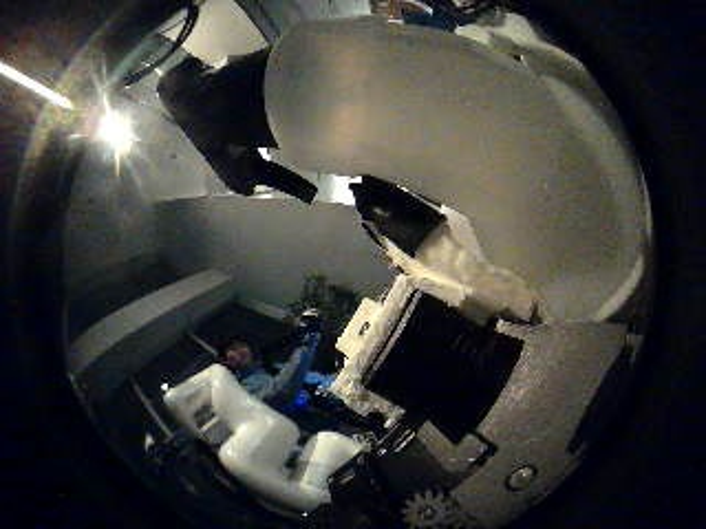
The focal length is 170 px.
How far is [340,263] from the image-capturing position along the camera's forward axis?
1787 mm

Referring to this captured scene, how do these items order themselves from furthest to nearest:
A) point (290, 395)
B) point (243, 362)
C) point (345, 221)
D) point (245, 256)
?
point (245, 256) > point (345, 221) > point (243, 362) > point (290, 395)

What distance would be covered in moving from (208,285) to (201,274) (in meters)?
0.41

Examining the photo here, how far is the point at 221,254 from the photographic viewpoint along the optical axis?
2.12 meters

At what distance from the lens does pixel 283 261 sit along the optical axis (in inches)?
75.81

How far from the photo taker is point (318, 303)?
2.01 metres

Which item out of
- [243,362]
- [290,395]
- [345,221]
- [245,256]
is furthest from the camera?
[245,256]

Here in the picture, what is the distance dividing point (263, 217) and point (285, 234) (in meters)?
0.35

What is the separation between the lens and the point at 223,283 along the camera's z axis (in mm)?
2194

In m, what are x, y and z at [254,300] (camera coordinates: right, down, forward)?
(-1.548, 0.610, 2.331)

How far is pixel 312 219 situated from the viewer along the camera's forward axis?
165.9 cm

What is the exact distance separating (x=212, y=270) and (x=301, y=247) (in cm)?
192.2

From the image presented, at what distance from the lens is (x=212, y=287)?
200.9cm

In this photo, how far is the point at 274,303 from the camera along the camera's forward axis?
2239 millimetres

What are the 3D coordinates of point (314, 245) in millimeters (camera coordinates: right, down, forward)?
(-425, -178, 1768)

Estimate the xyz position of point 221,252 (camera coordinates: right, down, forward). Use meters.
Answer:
(-2.003, -0.148, 2.103)

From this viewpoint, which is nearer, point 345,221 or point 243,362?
point 243,362

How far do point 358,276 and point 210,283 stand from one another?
7.532ft

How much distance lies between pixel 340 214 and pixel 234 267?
1.84 meters

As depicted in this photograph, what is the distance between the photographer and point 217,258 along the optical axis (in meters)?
2.18

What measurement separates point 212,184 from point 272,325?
7.437 ft

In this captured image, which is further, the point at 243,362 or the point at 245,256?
the point at 245,256

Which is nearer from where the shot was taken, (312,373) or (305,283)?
(312,373)
